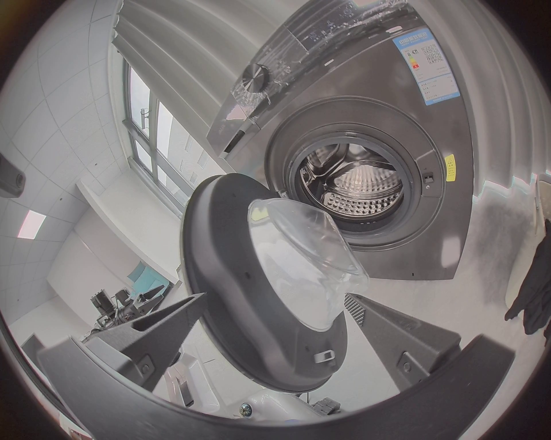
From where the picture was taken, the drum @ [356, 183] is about 59.2 cm away.
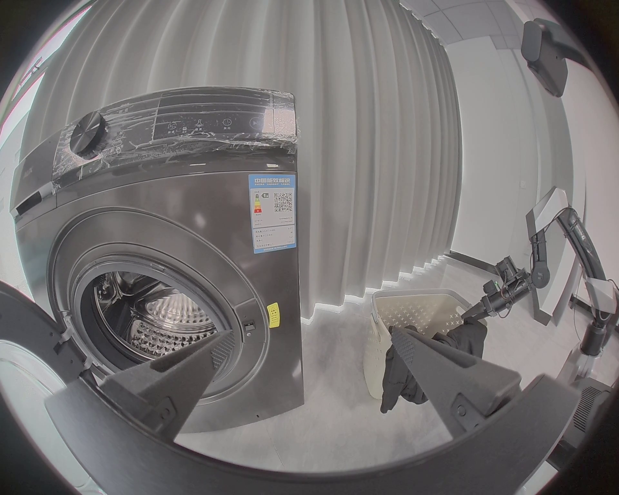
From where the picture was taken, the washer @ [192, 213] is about 18.3 cm away.
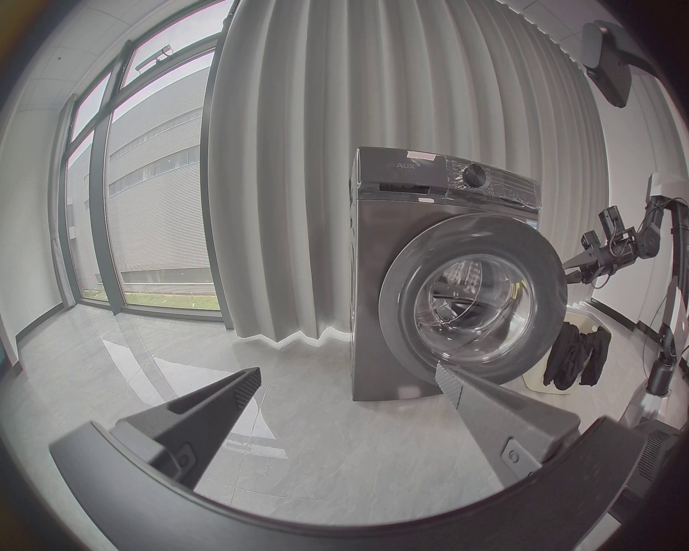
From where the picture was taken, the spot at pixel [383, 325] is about 47.8 cm away.
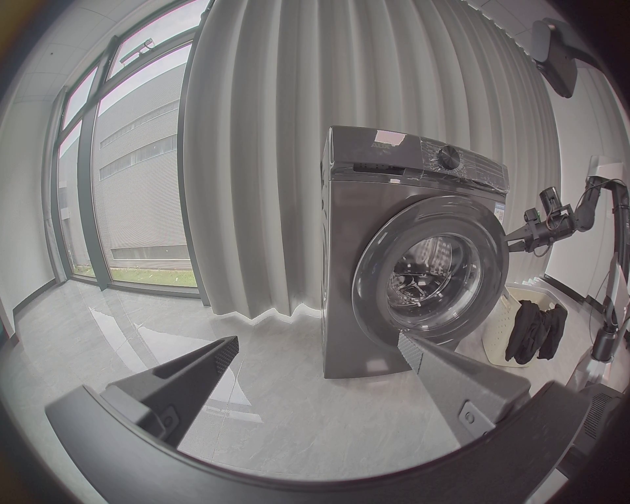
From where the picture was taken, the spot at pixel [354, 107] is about 63.8 cm away.
